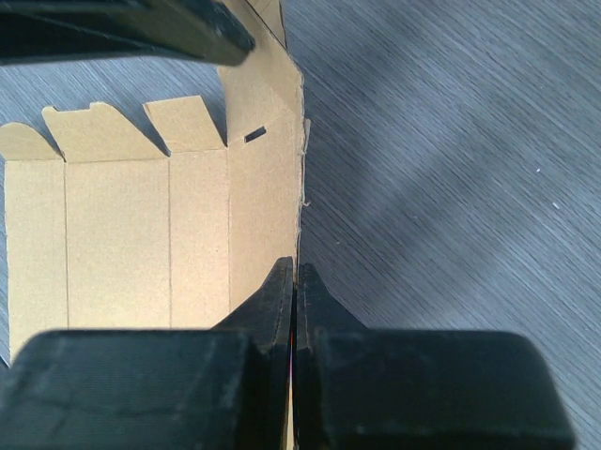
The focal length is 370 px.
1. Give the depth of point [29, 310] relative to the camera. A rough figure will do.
11 in
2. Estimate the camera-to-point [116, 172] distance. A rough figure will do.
10 in
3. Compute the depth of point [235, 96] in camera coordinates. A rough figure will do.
9 in
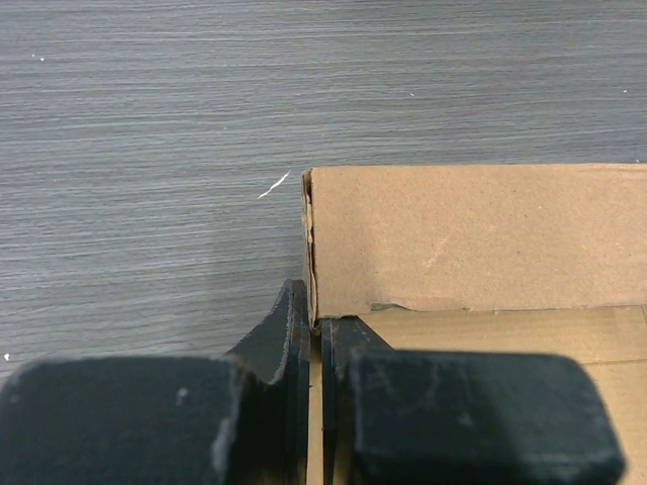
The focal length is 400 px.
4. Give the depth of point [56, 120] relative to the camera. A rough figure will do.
9 in
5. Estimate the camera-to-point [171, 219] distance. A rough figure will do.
9 in
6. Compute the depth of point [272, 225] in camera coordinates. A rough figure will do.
9 in
